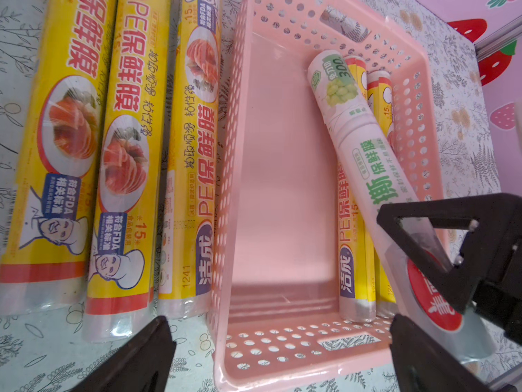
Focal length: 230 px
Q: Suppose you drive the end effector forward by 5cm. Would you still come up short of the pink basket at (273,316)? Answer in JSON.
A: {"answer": true}
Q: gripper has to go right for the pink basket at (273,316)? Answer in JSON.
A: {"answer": false}
